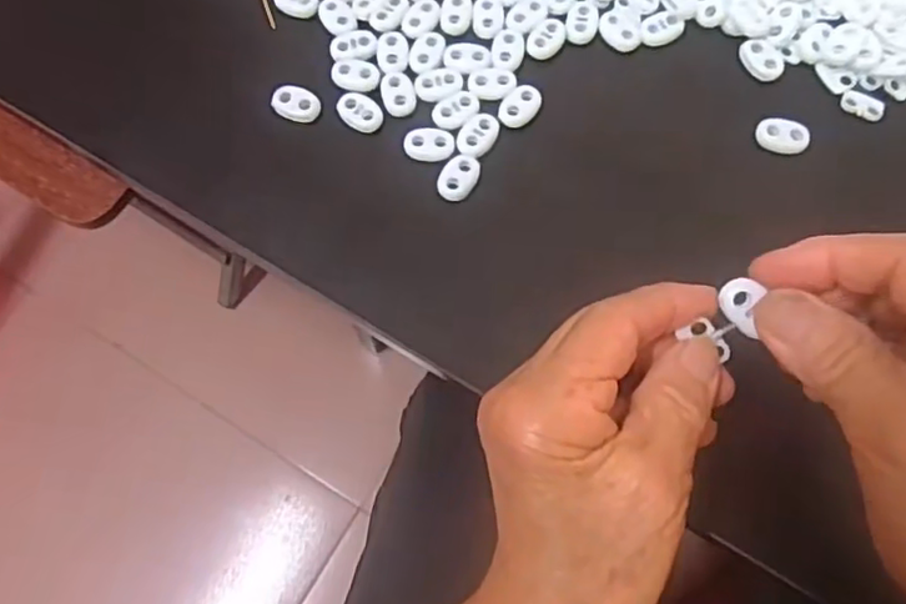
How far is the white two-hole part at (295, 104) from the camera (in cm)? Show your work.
Edges: (270, 104), (321, 104)
Real size: about 2.4 cm
Size in pixels = 321 - 270 = 51 px
Focal length: about 740 px
Depth = focal length * real size / size in pixels = 740 * 2.4 / 51 = 34.8 cm
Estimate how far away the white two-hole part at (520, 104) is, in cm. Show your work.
Edges: (502, 124), (537, 89)
Real size: about 2.3 cm
Size in pixels = sqrt((537 - 502)^2 + (124 - 89)^2) = 49 px
Depth = focal length * real size / size in pixels = 740 * 2.3 / 49 = 34.7 cm
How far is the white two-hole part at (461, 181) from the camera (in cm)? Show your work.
Edges: (458, 154), (458, 202)
Real size: about 2.1 cm
Size in pixels = 202 - 154 = 48 px
Depth = focal length * real size / size in pixels = 740 * 2.1 / 48 = 32.4 cm
